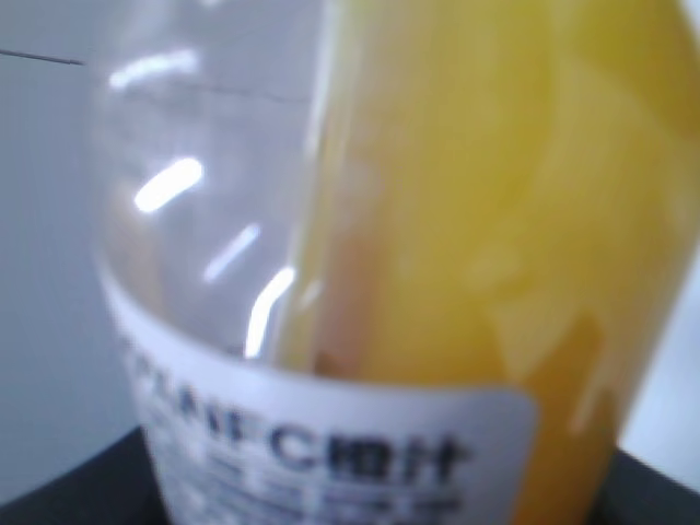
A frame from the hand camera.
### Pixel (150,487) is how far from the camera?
2.7 inches.

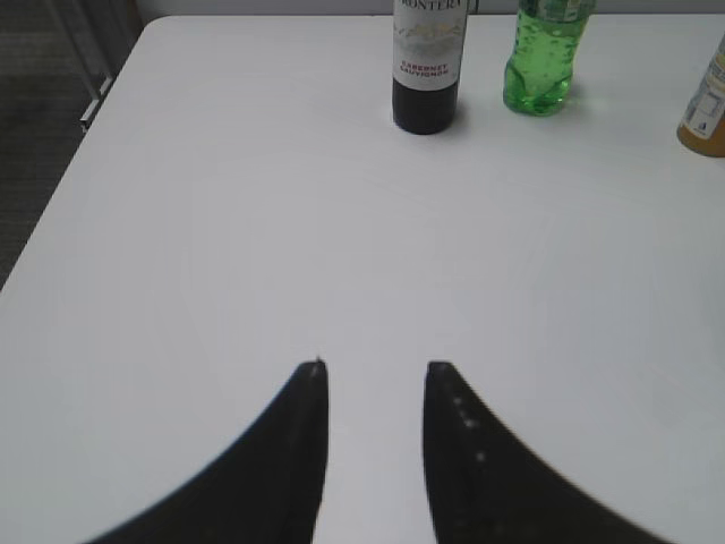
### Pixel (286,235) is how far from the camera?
18.5 inches.

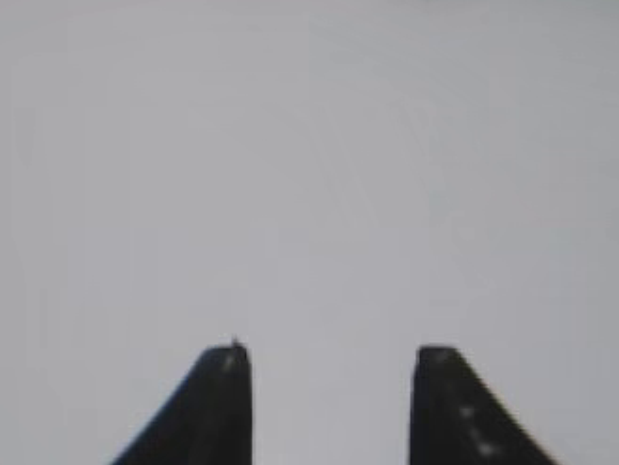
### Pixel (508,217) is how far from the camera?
16.7 inches.

